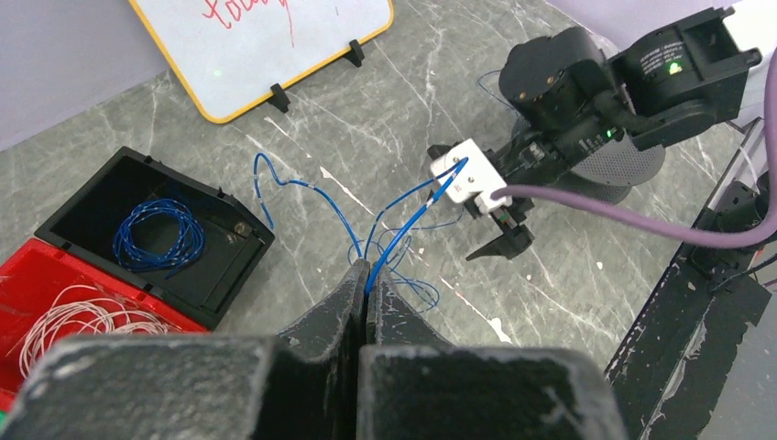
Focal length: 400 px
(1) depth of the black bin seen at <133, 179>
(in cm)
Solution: That's 43.8 cm.
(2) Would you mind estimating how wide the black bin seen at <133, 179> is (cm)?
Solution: That'd be about 11.9 cm.
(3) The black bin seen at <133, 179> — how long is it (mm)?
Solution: My estimate is 185 mm.
